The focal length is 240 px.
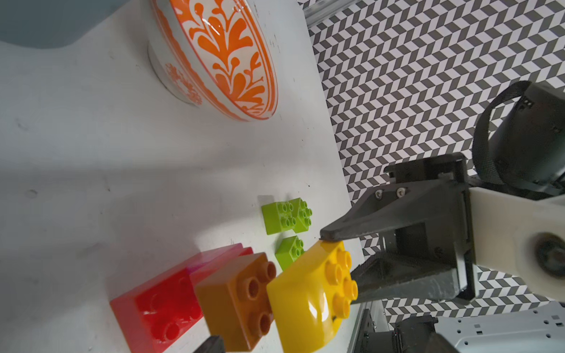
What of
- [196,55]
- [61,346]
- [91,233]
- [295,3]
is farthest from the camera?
[295,3]

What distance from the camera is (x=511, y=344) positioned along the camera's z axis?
0.990 ft

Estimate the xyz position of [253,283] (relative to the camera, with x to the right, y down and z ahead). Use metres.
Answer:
(-0.013, 0.048, 0.111)

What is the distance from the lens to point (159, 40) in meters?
0.17

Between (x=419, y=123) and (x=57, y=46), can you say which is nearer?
(x=57, y=46)

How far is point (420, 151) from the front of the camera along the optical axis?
62.9 centimetres

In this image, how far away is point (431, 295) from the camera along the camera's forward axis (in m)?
0.14

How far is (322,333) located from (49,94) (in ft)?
0.55

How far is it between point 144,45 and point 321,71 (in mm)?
635

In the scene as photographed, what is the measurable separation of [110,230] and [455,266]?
208 mm

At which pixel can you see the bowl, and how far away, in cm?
[172, 60], 16.7 cm

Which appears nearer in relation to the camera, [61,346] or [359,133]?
[61,346]

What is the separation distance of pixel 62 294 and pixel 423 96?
74.0cm

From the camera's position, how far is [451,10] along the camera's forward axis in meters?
0.59

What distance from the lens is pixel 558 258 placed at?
87 millimetres

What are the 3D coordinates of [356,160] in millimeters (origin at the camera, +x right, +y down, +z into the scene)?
(231, -41, 712)

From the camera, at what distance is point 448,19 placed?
594 mm

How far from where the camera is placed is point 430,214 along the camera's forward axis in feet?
0.45
